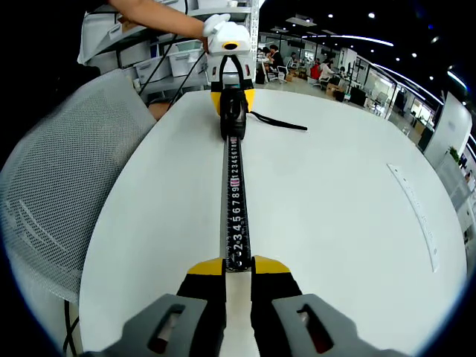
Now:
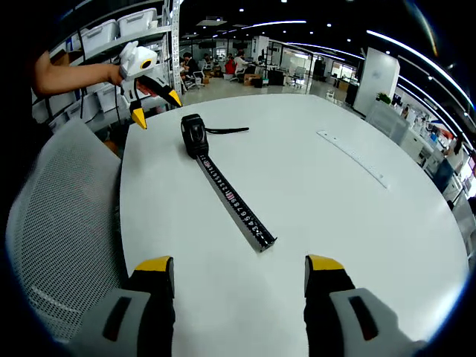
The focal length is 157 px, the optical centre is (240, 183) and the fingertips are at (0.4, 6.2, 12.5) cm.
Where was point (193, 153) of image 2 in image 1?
[224, 132]
